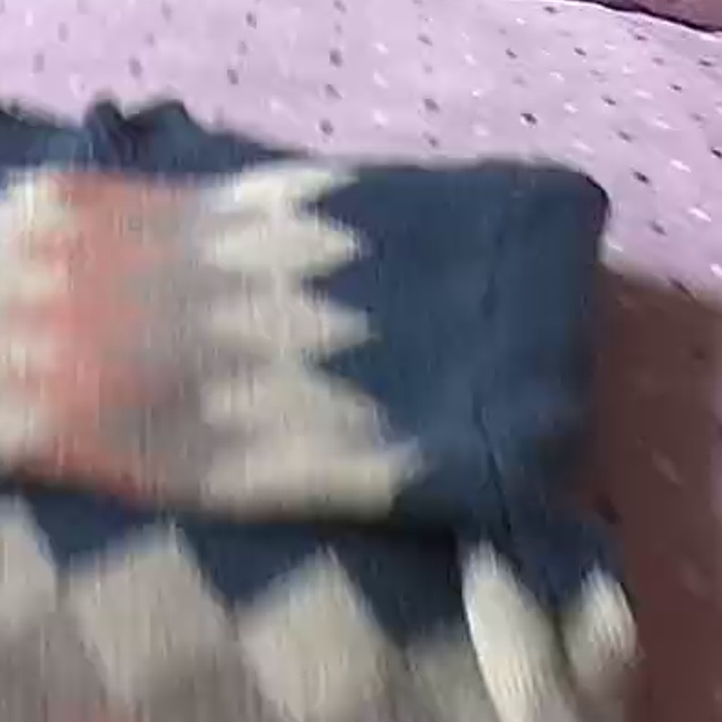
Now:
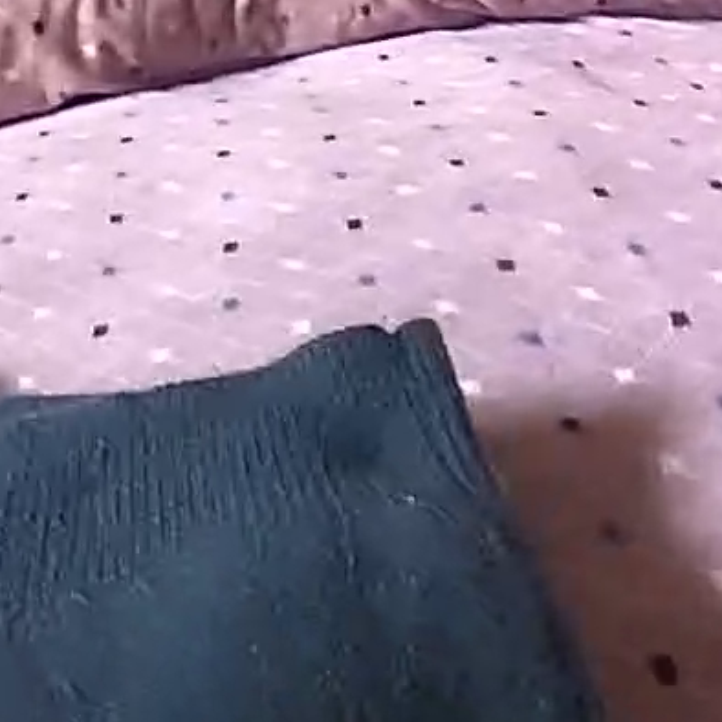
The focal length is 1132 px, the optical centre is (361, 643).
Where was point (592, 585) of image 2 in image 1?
[684, 378]
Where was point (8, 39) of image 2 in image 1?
out of view
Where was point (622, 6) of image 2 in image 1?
out of view
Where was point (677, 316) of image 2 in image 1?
out of view
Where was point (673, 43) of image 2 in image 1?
out of view
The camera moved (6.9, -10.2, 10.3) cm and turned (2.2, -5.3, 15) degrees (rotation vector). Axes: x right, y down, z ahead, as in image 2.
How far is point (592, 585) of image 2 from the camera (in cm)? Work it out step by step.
In image 1: (684, 378)
Lens distortion: too large to triangulate
Depth by eye: about 29.3 cm
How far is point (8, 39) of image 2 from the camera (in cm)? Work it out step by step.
In image 1: out of view, so can't triangulate
Depth by eye: about 57.9 cm
